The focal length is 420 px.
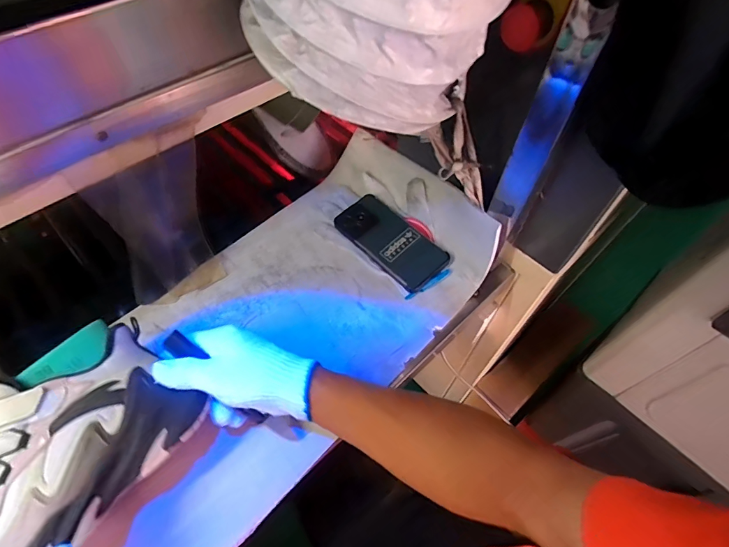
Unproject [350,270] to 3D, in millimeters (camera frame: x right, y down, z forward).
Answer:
(-19, -4, 587)

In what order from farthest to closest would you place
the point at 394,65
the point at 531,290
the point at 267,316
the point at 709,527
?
the point at 531,290
the point at 267,316
the point at 394,65
the point at 709,527

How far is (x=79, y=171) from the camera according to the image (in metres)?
0.390

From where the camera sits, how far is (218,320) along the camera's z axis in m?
0.539

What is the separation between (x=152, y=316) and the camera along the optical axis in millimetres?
537

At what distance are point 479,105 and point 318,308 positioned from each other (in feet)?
1.082

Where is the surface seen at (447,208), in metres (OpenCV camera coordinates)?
(0.115, -0.089, 0.584)

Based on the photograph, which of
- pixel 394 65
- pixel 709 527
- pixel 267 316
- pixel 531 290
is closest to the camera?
pixel 709 527

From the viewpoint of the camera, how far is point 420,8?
274 mm

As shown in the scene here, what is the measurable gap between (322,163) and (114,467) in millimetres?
534

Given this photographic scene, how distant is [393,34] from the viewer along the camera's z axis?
29.8 cm

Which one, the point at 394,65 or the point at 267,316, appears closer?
the point at 394,65

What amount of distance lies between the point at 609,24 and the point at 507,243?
0.308 metres

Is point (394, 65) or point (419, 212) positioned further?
point (419, 212)

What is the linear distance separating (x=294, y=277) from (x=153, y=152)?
0.231 meters

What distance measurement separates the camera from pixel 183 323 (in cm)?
53.3

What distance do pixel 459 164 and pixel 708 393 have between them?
500 mm

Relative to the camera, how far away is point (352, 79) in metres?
0.343

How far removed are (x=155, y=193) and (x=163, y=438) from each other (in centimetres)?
25.2

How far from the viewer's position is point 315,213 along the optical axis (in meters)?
0.641

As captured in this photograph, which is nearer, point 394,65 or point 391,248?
point 394,65

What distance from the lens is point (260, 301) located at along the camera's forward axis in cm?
56.5

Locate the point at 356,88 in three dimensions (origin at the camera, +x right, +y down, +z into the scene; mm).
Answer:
(-7, -152, 347)
